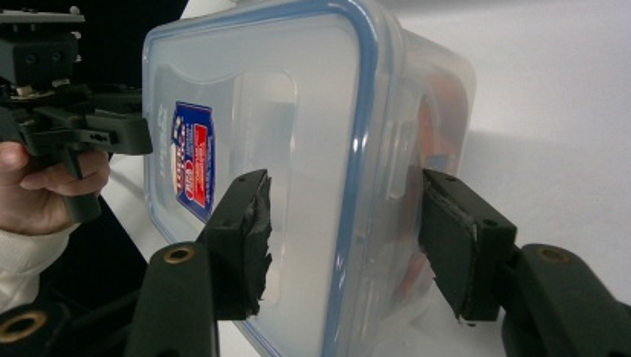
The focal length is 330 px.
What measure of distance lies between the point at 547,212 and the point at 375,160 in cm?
9.1

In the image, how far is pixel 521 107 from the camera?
0.489 feet

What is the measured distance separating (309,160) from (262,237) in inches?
1.22

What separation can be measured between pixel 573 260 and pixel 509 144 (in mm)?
94

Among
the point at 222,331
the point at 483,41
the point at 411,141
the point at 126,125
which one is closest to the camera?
the point at 411,141

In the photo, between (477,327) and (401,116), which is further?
(477,327)

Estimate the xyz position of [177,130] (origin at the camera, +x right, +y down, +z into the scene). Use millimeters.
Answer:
(-83, -29, 200)

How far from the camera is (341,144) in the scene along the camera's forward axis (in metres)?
0.089

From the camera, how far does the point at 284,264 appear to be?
4.63 inches

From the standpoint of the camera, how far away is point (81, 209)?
0.269 m

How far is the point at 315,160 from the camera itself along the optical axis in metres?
0.099

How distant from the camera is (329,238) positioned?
0.093 meters

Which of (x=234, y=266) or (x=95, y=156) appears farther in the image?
(x=95, y=156)

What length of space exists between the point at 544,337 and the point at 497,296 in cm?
1.7

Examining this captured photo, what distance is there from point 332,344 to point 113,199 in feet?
1.519

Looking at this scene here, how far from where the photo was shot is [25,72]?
226 mm

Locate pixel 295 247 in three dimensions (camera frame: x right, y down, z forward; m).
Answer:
(-0.007, 0.023, 0.111)

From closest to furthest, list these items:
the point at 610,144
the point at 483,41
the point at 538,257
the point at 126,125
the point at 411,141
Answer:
the point at 538,257
the point at 411,141
the point at 610,144
the point at 483,41
the point at 126,125

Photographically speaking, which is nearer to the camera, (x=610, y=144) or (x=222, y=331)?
(x=610, y=144)

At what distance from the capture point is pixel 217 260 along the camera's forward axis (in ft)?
0.236

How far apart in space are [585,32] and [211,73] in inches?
6.78

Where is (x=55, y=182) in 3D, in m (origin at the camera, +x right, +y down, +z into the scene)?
(-0.193, 0.003, 0.244)

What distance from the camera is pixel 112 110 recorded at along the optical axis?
0.252 m
